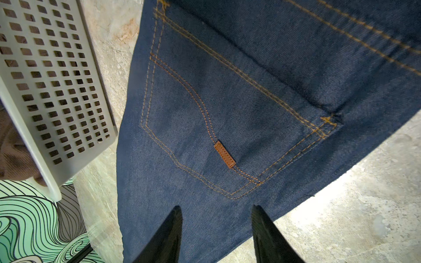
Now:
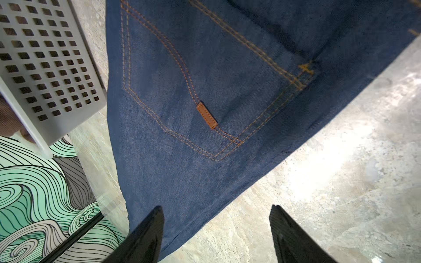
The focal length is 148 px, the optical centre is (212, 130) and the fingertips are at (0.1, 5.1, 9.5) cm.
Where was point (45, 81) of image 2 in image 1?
[64, 125]
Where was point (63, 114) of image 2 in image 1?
[76, 156]
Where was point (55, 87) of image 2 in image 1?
[72, 130]
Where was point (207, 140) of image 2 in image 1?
[223, 178]
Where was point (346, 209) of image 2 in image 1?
[358, 260]
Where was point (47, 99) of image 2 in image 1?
[63, 143]
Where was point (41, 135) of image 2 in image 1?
[53, 177]
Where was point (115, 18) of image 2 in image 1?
[141, 66]
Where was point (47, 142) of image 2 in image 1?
[57, 184]
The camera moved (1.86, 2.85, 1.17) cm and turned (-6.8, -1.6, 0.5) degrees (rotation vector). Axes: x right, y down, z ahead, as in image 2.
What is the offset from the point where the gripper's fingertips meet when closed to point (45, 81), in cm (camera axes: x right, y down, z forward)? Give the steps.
Match in image 1: (64, 125)
Lens distortion: small, but non-square pixels can throw off triangulation
Estimated depth ≈ 17.5 cm
Right of the camera ≈ -20.0 cm
Down from the camera ≈ -5.5 cm
From the fingertips = (right, down, depth) − fingertips = (-20.0, -5.5, 17.5) − (0.1, 5.1, 9.5) = (-20.1, -10.6, 8.0) cm
Is that point where the fingertips would close? no
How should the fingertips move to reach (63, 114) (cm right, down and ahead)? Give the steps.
Match in image 1: (76, 156)
Lens distortion: small, but non-square pixels can throw off triangulation
Estimated depth ≈ 19.6 cm
Right of the camera ≈ -20.0 cm
Down from the camera ≈ -1.9 cm
From the fingertips = (right, down, depth) − fingertips = (-20.0, -1.9, 19.6) − (0.1, 5.1, 9.5) = (-20.1, -7.0, 10.1) cm
Is that point where the fingertips would close? no
